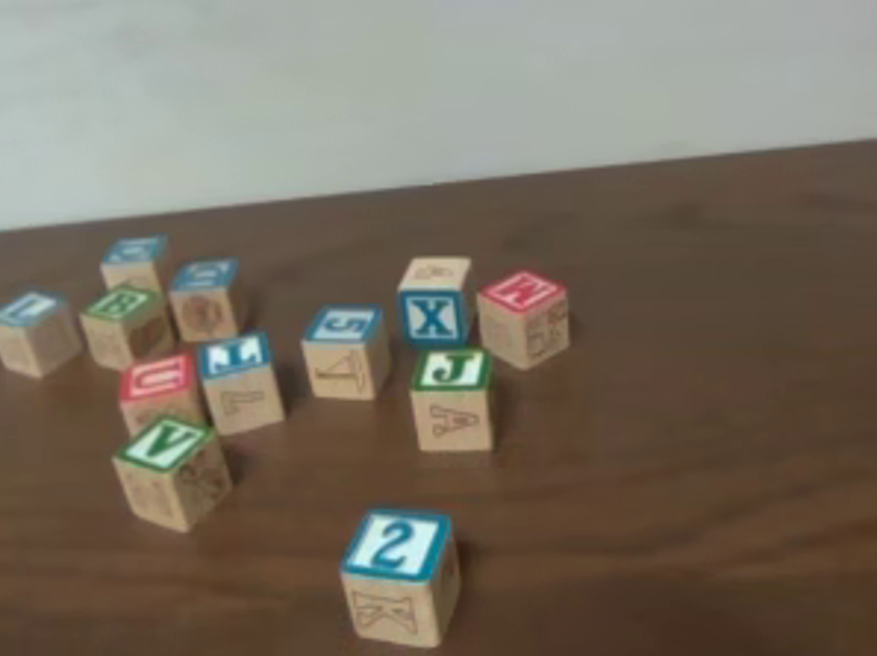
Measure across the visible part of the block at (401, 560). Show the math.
Real size ≈ 4.1 cm
Edges: (401, 513), (401, 642)
Size in pixels = 642 − 513 = 129 px
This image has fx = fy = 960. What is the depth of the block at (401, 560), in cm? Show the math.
Distance from the camera = focal length × real size ÷ size in pixels = 960 × 4.1 ÷ 129 = 30.5 cm
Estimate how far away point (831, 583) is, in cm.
30.5
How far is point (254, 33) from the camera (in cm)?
57.6
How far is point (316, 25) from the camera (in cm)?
57.1
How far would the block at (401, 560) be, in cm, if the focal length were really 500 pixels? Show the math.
Distance from the camera = focal length × real size ÷ size in pixels = 500 × 4.1 ÷ 129 = 15.9 cm
